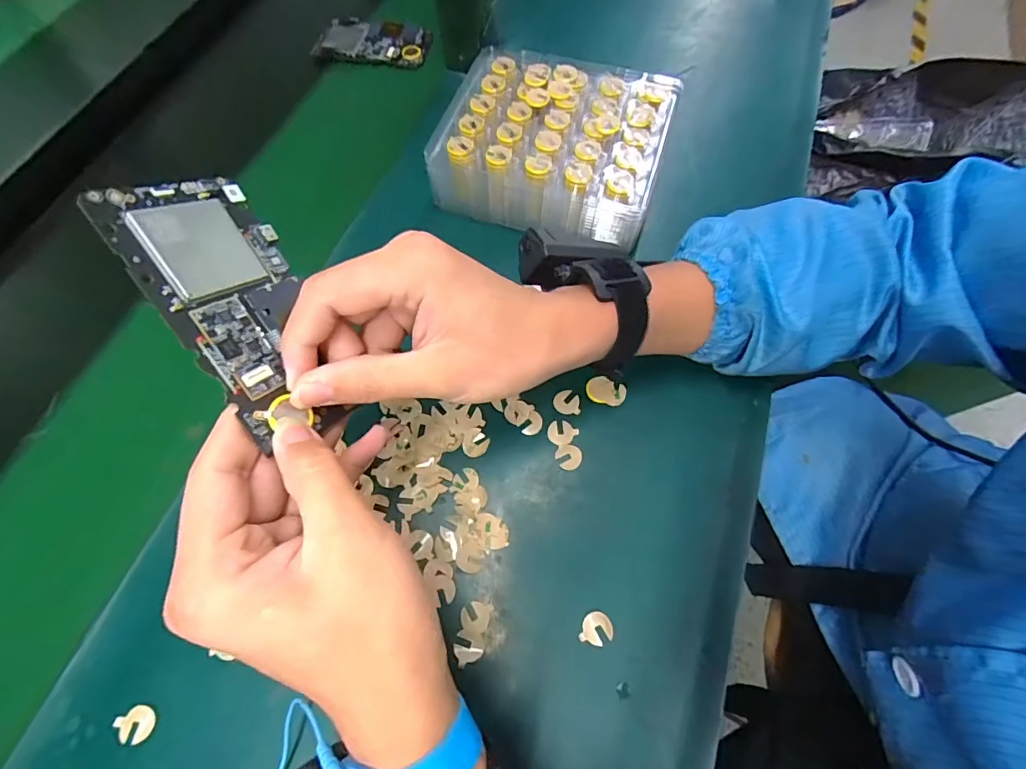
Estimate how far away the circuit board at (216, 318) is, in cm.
21.3
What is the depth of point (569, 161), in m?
0.359
